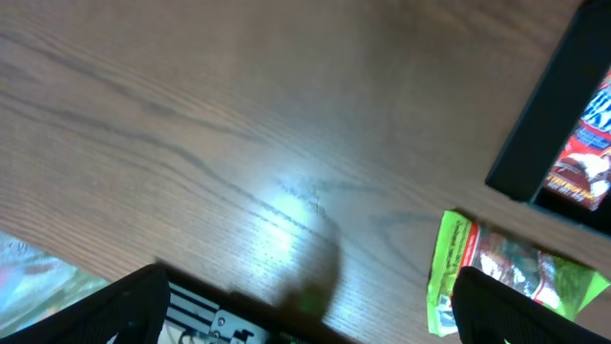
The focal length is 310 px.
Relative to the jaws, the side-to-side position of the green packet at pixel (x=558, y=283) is 24.8 centimetres to the right.
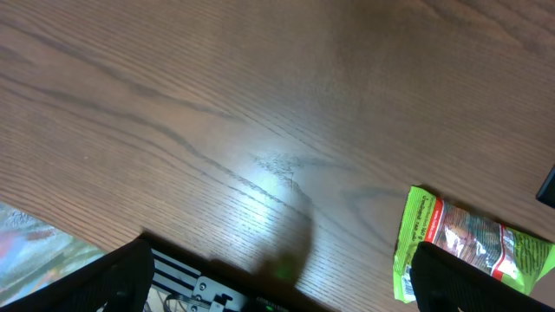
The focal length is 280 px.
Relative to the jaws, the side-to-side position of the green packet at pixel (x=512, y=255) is 24.3 centimetres to the right.
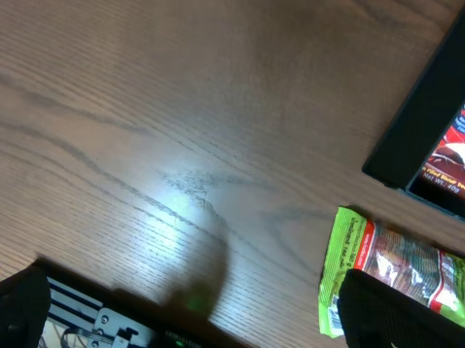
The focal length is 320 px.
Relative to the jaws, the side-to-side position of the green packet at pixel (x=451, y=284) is 24.3 centimetres to the right.
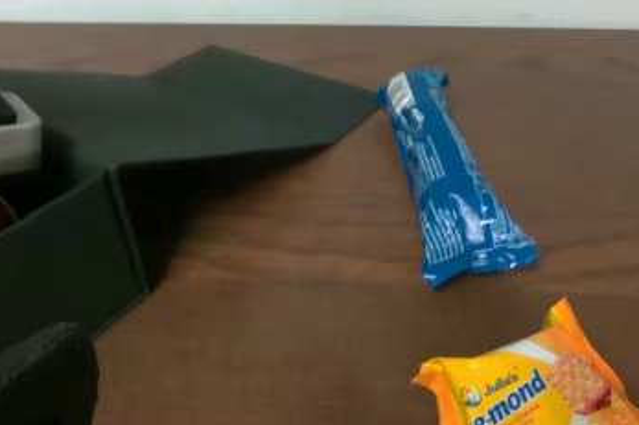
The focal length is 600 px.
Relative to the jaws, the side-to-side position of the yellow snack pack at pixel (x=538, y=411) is 6.4 centimetres to the right.
